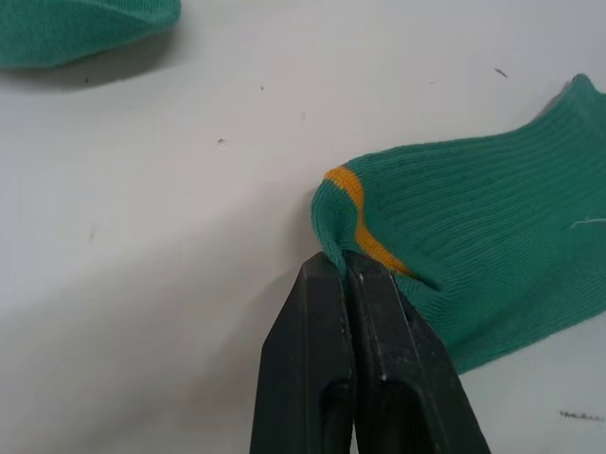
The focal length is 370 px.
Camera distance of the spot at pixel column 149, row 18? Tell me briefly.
The camera sees the spot at pixel column 149, row 18 at a depth of 4.6 in.

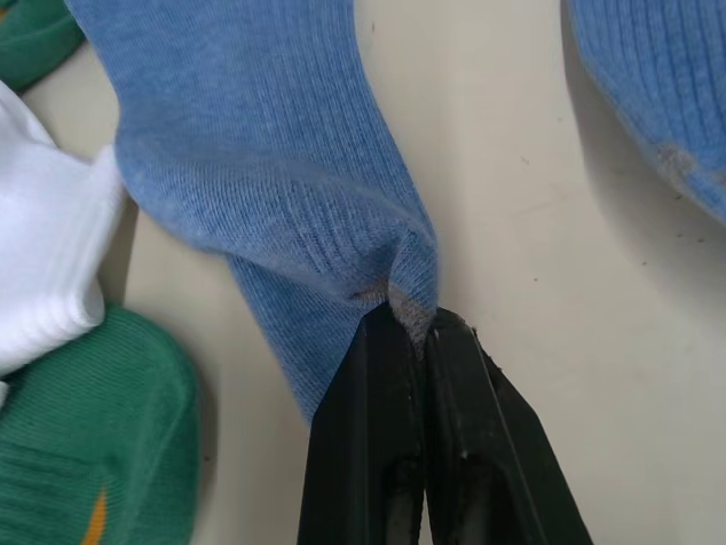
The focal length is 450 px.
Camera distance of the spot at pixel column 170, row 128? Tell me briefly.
The camera sees the spot at pixel column 170, row 128 at a depth of 5.0 in.

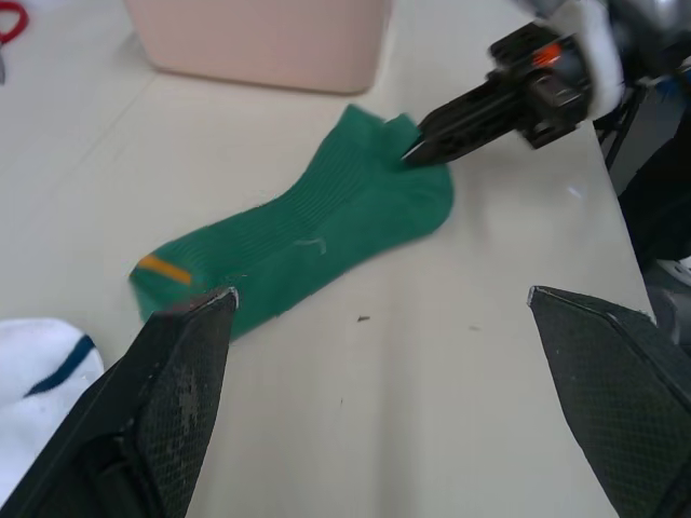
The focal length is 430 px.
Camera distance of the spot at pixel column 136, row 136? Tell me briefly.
The camera sees the spot at pixel column 136, row 136 at a depth of 13.5 in.

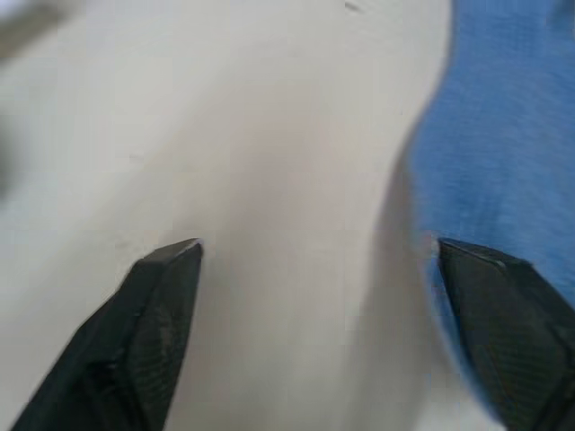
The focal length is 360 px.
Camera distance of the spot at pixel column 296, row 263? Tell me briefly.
The camera sees the spot at pixel column 296, row 263 at a depth of 4.5 in.

